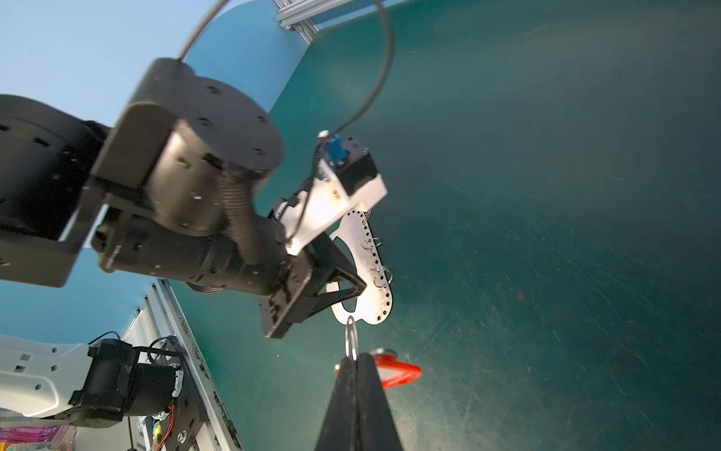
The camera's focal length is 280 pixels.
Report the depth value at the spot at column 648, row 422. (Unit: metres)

Roughly 0.187 m.

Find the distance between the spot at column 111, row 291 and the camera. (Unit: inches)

I'd say 25.0 in.

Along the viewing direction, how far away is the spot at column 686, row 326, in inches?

About 7.5 in from the camera.

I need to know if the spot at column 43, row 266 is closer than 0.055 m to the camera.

No.

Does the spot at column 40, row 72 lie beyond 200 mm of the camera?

Yes.

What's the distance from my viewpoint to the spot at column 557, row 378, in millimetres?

Maybe 217 mm.

